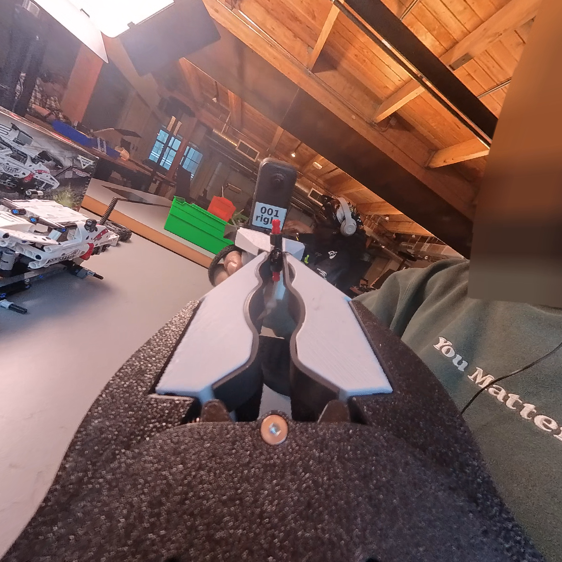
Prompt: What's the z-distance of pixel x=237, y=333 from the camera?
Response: 3.2 inches.

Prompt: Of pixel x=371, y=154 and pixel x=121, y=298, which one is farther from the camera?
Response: Pixel x=371, y=154.

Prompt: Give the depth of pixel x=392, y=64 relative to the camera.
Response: 115.5 inches.

